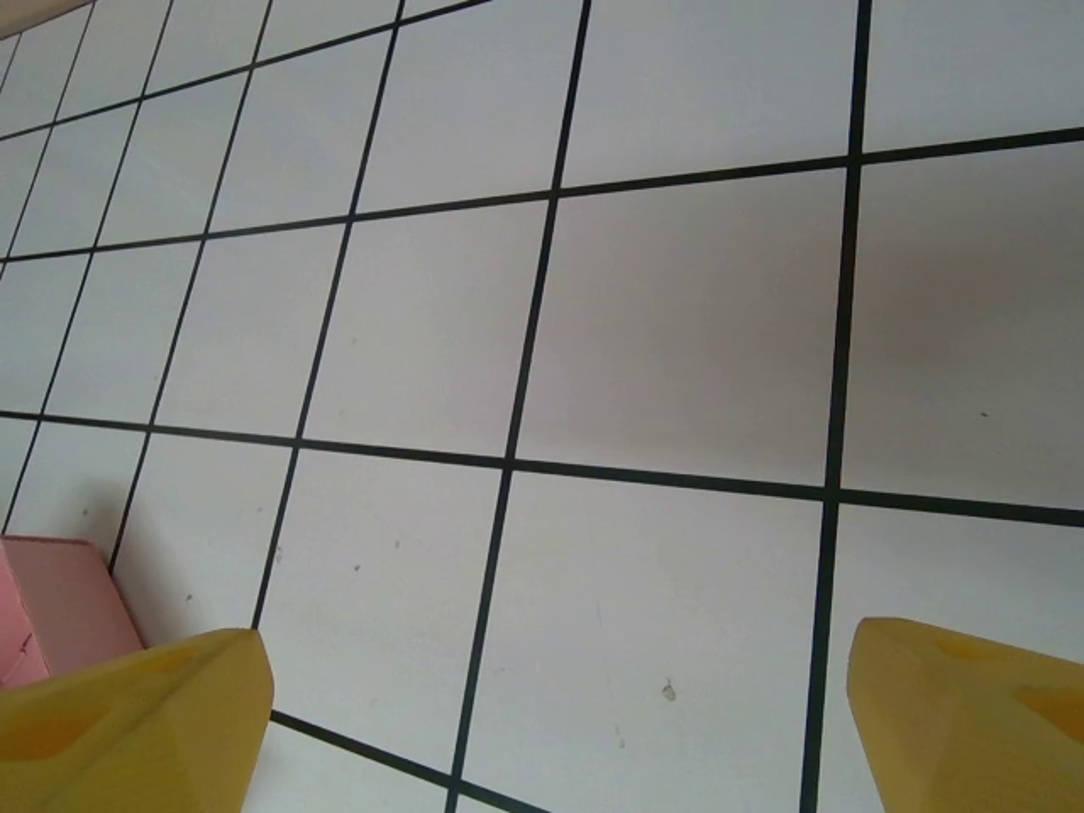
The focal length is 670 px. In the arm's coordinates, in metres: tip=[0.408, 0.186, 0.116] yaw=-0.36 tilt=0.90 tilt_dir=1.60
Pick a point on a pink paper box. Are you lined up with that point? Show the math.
Pink paper box: pixel (65, 622)
Where the gripper would land if it went straight down: (721, 656)
Gap right in the picture: about -0.252 m
Gap up in the picture: about 0.016 m
Picture right, in the arm's axes = (cos(yaw), sin(yaw)) = (cos(-0.36), sin(-0.36)) = (0.936, -0.352)
Picture up, in the arm's axes = (-sin(yaw), cos(yaw)) = (0.352, 0.936)
Move = gap right * picture right + gap up * picture up = -0.252 * (0.936, -0.352) + 0.016 * (0.352, 0.936) = (-0.230, 0.104) m
New position = tip + move = (0.408, 0.186) + (-0.230, 0.104) = (0.178, 0.290) m
Distance to move = sqrt((-0.230)^2 + 0.104^2) = 0.252 m
Lined up (within 0.02 m)? 0.252 >= 0.02, so no
